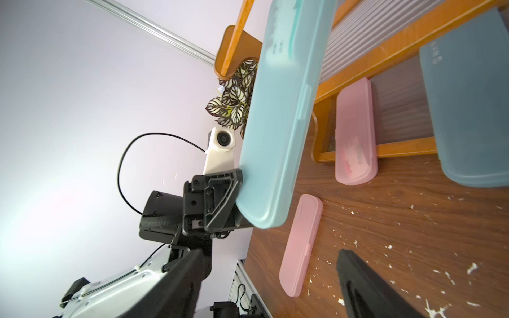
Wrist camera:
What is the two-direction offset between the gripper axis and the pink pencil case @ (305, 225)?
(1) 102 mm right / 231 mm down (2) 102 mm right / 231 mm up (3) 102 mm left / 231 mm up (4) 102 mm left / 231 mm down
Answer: 1
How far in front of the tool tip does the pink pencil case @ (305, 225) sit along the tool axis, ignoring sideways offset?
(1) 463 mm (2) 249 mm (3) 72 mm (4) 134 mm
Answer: 2
